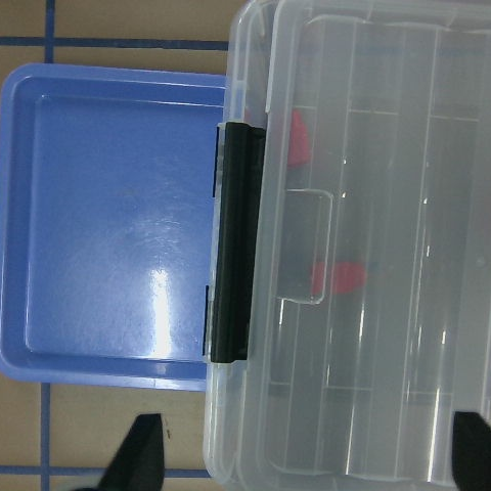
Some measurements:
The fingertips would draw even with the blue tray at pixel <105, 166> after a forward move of 14.6 inches.
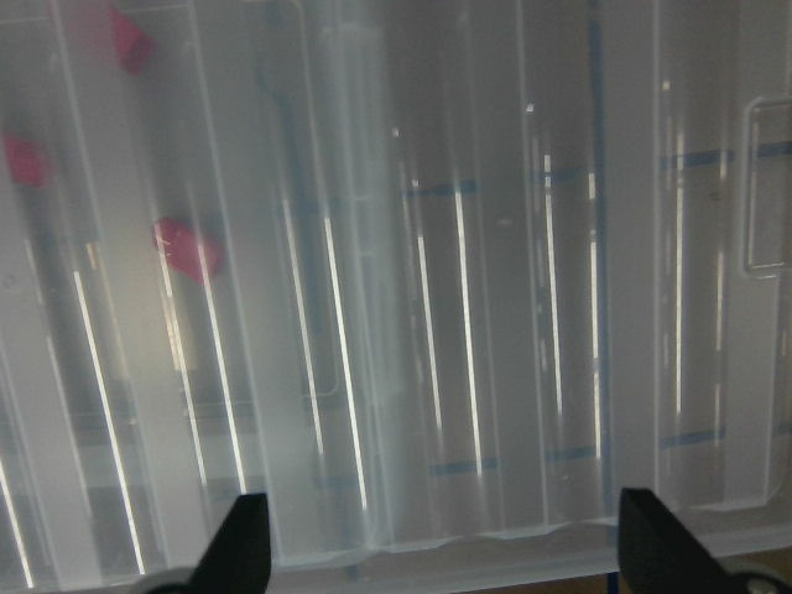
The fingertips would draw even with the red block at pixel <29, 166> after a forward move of 5.3 inches.
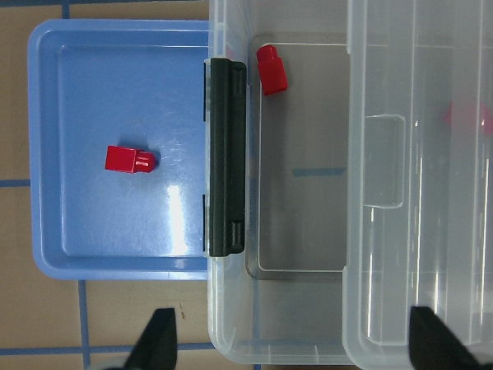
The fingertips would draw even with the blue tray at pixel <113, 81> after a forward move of 14.4 inches.
